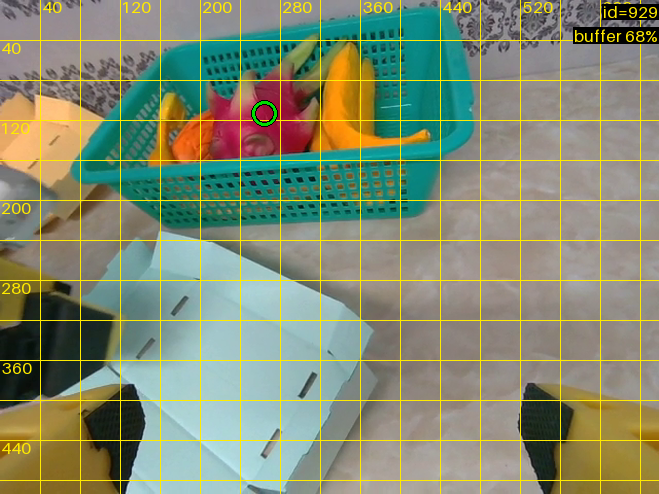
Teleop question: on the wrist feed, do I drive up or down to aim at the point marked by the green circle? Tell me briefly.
Up, toward the point marked by the green circle.
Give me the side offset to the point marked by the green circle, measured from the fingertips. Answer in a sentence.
It's 61 mm left.
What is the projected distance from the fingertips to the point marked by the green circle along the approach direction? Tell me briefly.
The point marked by the green circle: 333 mm.
